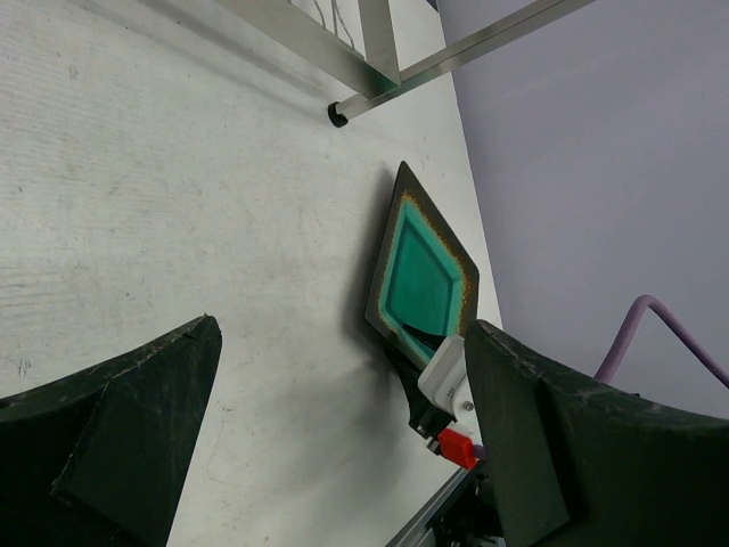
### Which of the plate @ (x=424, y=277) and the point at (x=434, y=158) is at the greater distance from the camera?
The point at (x=434, y=158) is deeper.

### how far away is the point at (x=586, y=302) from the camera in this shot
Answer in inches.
Close to 27.5 inches.

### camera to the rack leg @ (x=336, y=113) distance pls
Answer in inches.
I'd estimate 16.6 inches.

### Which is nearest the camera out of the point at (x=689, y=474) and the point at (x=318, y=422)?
The point at (x=689, y=474) is nearer.

